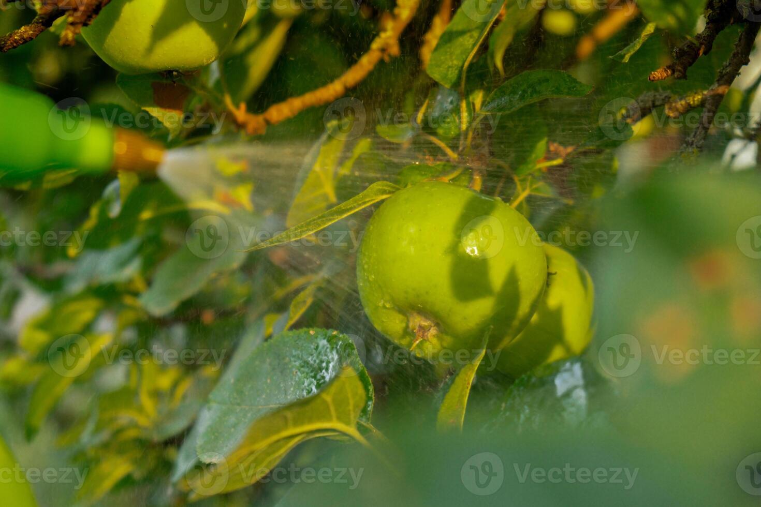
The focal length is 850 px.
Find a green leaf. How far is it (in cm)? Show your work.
Pixel: (272, 391)
Endpoints: (173, 475), (352, 343)
Size in pixels = √((352 - 173)² + (475 - 343)²) = 222 px
True size ≈ 9.5 cm
Depth = focal length × true size / size in pixels = 850 × 9.5 / 222 = 36.4 cm
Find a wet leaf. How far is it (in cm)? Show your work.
Pixel: (333, 215)
Endpoints: (247, 250), (395, 184)
Size in pixels = √((395 - 247)² + (250 - 184)²) = 162 px
True size ≈ 5.9 cm
Depth = focal length × true size / size in pixels = 850 × 5.9 / 162 = 31.0 cm
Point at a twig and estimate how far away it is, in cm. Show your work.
Pixel: (692, 101)
Endpoints: (666, 112), (728, 87)
Size in pixels = √((728 - 666)² + (112 - 87)²) = 67 px
True size ≈ 2.7 cm
Depth = focal length × true size / size in pixels = 850 × 2.7 / 67 = 34.3 cm
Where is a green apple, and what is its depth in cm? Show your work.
Pixel: (450, 270)
Endpoints: (359, 257), (545, 282)
Size in pixels = √((545 - 359)² + (282 - 257)²) = 188 px
True size ≈ 7.1 cm
Depth = focal length × true size / size in pixels = 850 × 7.1 / 188 = 32.1 cm
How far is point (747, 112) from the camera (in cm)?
38.1
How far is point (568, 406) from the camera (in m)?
0.327
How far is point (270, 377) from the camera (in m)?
0.367
